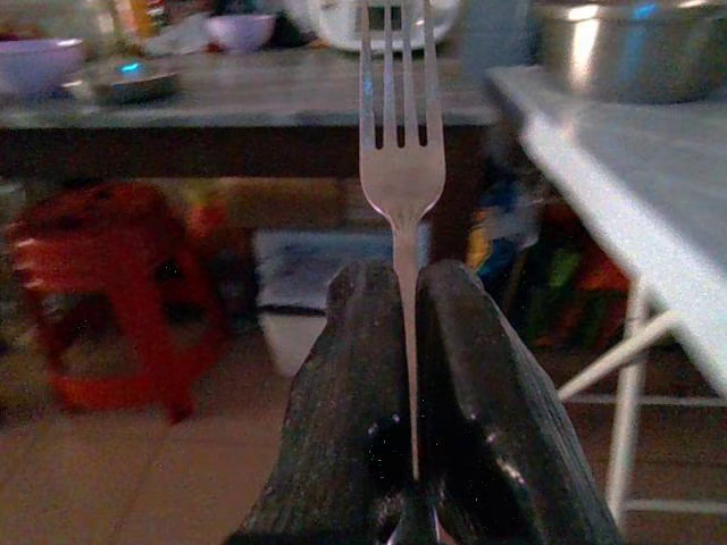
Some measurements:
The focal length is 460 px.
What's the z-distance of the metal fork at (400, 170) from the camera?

12.2 cm

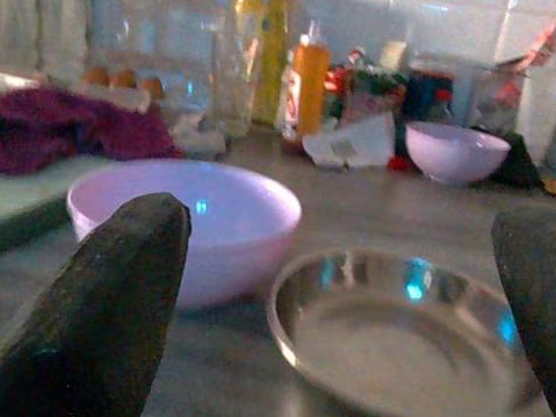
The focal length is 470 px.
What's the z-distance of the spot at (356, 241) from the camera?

42.0 cm

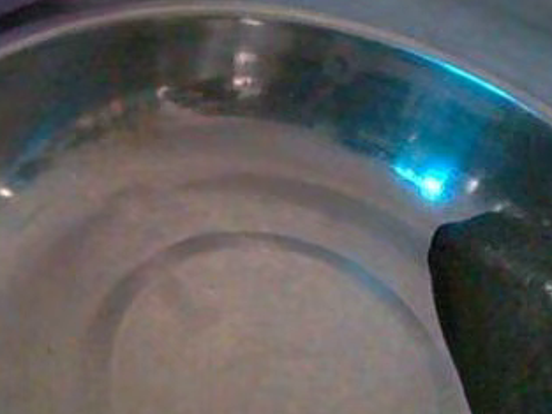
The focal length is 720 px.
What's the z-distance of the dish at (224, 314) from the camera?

13.5 cm

